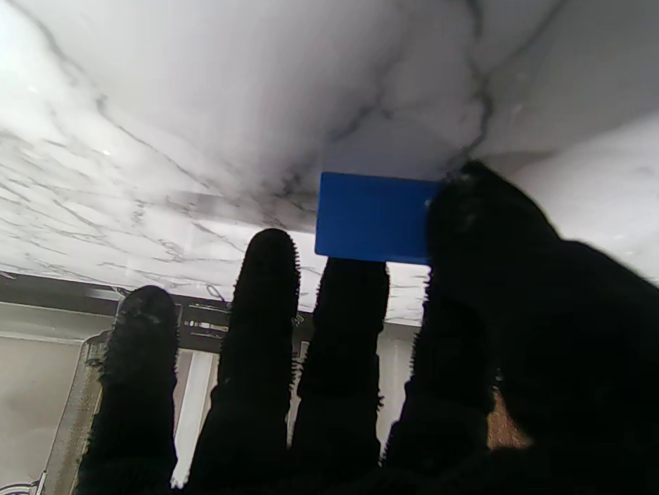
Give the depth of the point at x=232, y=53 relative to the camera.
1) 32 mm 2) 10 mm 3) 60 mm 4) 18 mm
3) 60 mm
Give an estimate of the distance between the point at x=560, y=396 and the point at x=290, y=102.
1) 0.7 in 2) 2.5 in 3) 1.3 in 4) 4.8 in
2) 2.5 in
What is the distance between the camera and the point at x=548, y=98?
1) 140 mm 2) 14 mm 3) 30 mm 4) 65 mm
4) 65 mm
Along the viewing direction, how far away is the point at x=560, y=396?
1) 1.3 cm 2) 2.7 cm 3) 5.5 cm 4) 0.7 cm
3) 5.5 cm
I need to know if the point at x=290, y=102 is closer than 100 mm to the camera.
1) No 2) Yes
2) Yes
